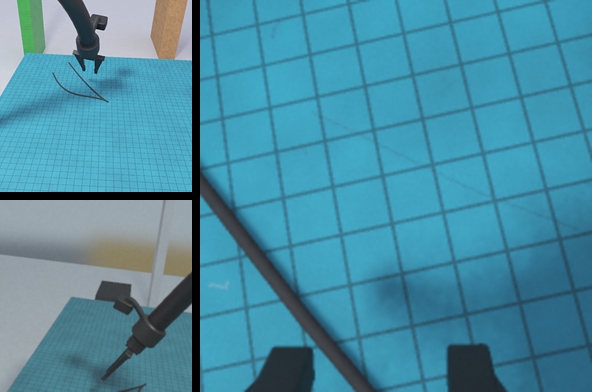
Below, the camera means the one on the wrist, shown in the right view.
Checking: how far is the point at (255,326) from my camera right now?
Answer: It's about 209 millimeters away.
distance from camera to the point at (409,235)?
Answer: I'd estimate 212 millimeters.
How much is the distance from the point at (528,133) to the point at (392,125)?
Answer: Approximately 45 millimeters.
